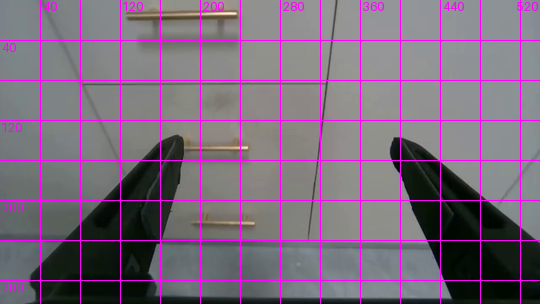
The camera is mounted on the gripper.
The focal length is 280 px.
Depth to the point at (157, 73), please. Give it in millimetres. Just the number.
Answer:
464
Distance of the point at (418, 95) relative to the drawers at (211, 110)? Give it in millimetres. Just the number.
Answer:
381
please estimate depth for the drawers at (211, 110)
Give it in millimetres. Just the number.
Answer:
517
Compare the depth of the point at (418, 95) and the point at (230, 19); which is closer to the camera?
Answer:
point at (230, 19)
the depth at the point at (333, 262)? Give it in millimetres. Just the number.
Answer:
789
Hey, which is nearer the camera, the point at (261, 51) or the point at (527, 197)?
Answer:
point at (261, 51)
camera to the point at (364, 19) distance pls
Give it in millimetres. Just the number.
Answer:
413
